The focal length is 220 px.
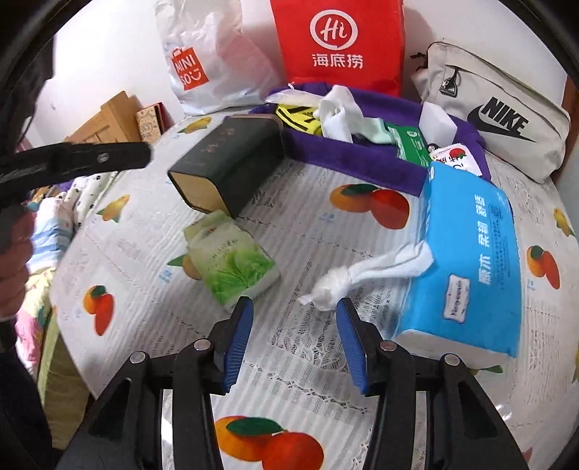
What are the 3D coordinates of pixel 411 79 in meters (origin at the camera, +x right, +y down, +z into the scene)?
(0.243, -0.346, 0.318)

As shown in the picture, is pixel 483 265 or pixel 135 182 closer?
pixel 483 265

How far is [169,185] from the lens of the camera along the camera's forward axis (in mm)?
285

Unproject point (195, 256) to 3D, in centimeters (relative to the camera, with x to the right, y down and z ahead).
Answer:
(-8.3, 0.8, 17.6)

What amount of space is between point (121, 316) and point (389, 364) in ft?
0.815

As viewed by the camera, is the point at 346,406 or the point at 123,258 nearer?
the point at 346,406

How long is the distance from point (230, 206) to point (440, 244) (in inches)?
7.17

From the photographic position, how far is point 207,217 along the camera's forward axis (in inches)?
7.55

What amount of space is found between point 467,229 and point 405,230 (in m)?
0.077

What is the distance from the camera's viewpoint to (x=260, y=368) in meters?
0.143

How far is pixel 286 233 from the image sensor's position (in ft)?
0.684

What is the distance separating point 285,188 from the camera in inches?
9.53

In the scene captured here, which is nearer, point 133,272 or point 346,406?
point 346,406

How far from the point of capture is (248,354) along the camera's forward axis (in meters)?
0.150

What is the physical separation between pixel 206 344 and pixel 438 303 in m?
0.114

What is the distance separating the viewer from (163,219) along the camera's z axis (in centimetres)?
24.6

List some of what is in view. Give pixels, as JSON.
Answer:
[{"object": "tablecloth", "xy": [535, 415]}]

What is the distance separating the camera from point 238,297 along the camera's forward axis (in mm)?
157
